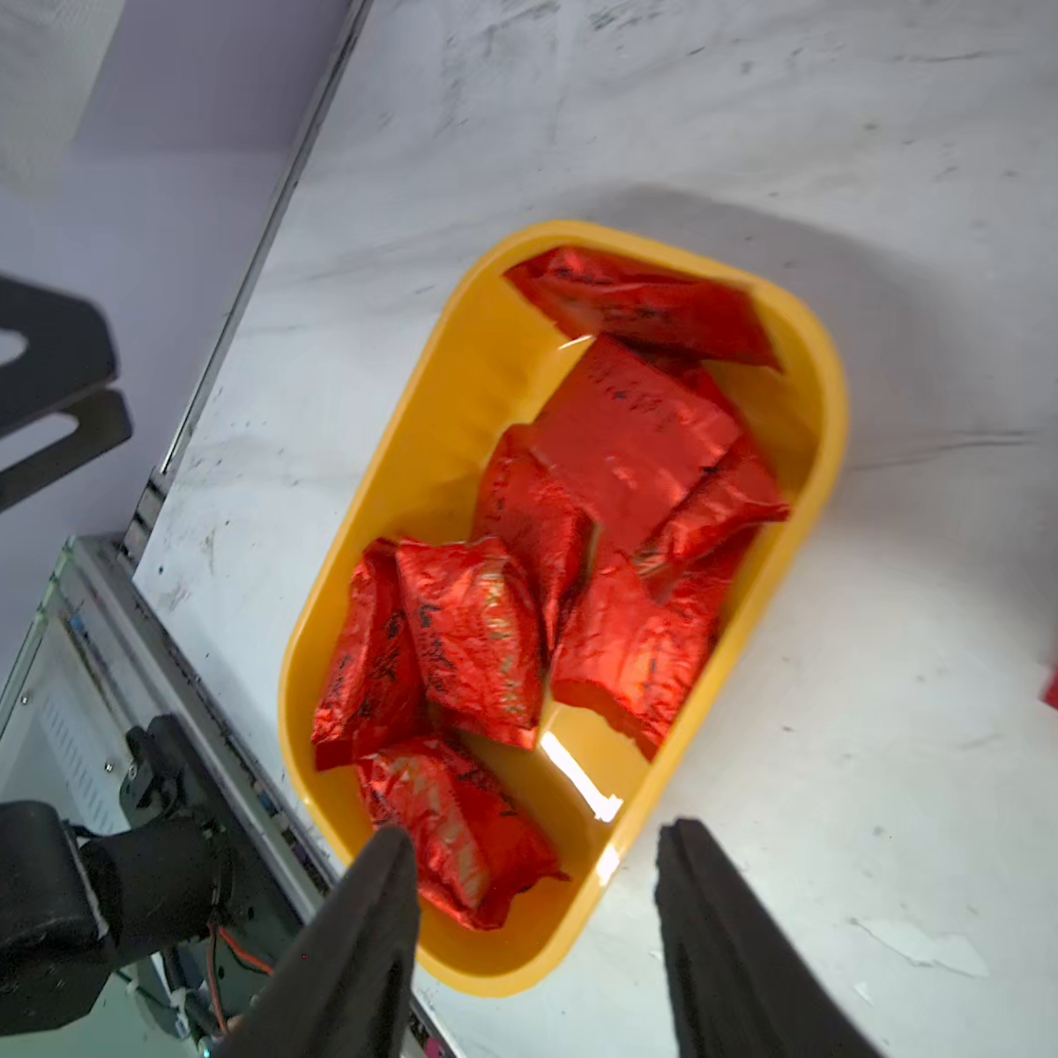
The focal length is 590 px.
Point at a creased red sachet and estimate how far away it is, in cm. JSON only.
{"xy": [480, 846], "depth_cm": 22.5}
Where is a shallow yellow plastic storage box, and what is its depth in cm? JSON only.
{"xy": [498, 358], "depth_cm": 27.1}
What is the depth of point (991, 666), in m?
0.192
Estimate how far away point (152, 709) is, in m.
0.423
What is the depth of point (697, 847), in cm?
8.5
